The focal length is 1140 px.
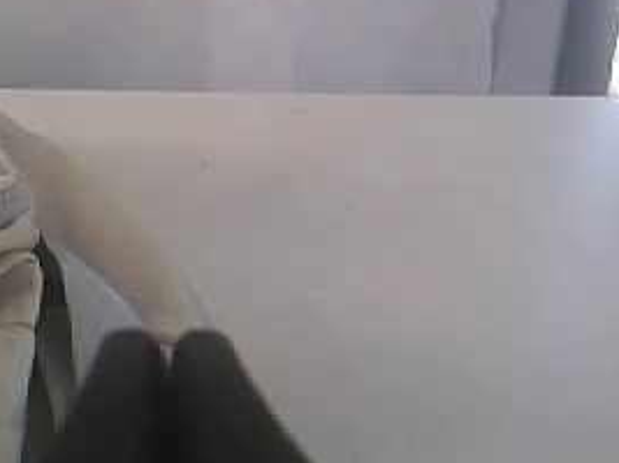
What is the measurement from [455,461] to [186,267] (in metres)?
0.17

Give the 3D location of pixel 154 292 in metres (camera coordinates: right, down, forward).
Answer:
(-0.070, 0.028, 0.518)

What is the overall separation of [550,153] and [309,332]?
274mm

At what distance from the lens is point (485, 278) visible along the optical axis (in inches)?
22.97

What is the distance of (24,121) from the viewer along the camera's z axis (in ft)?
2.35

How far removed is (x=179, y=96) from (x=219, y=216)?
18.5 centimetres

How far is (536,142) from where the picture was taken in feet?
2.46

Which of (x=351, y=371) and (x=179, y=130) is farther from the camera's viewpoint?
(x=179, y=130)

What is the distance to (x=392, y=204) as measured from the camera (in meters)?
0.65

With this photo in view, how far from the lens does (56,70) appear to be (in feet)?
2.62

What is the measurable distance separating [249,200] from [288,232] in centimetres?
4.1

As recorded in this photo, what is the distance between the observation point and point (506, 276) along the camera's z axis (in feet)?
1.93

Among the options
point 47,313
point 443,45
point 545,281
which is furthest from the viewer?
point 443,45

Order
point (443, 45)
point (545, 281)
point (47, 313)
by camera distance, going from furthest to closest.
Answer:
point (443, 45), point (545, 281), point (47, 313)

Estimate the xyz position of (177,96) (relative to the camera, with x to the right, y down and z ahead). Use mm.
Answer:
(-90, -93, 775)

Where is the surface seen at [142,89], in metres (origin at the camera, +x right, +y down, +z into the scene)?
(-0.120, -0.103, 0.816)

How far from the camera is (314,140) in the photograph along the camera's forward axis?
28.47 inches

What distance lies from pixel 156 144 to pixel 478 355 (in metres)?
0.27

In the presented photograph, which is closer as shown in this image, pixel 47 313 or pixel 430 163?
pixel 47 313

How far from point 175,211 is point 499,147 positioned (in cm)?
22.9

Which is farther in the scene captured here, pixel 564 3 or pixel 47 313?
pixel 564 3

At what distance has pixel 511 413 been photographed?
485 millimetres

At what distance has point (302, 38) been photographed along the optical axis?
821 millimetres
